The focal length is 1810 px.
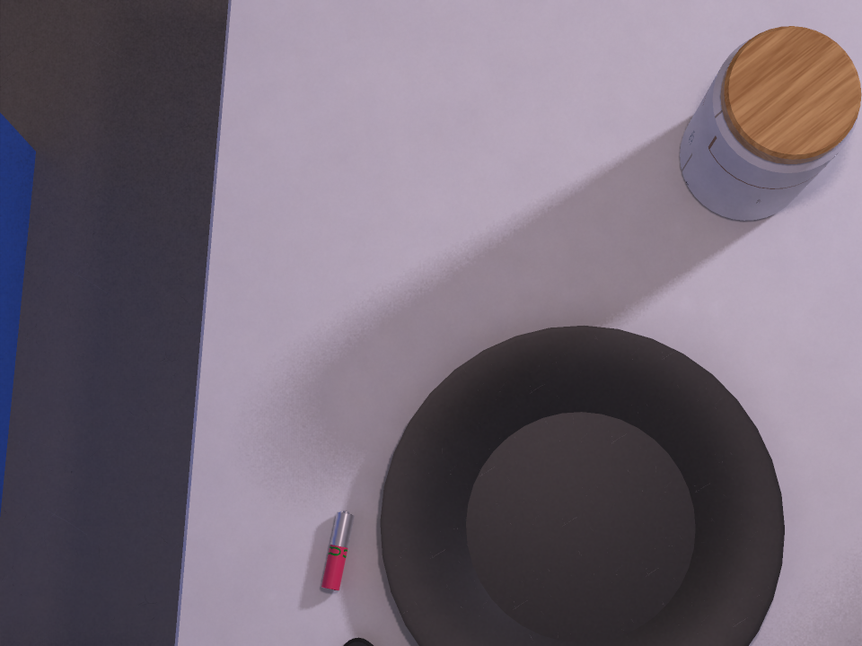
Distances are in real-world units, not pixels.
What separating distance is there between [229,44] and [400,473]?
277mm

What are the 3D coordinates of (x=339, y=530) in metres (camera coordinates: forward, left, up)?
(1.030, 0.052, -0.118)

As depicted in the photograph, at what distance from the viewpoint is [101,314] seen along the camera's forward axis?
169.0 cm

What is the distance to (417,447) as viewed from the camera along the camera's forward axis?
1.033 m

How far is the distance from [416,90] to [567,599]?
31.2cm

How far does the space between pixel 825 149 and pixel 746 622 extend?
0.276 meters

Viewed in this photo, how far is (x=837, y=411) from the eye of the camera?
41.37 inches

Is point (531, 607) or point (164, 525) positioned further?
point (164, 525)

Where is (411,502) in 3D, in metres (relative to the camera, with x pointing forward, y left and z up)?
(1.030, 0.011, -0.102)

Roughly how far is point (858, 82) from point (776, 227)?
15.7cm

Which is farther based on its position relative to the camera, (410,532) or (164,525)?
(164,525)

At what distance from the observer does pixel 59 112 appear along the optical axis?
171.7cm

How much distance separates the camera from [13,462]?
167.0 cm

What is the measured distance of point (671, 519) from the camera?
3.405 ft

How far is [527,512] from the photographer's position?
103.8 cm

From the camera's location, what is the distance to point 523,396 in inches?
41.03

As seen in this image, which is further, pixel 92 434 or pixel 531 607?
pixel 92 434
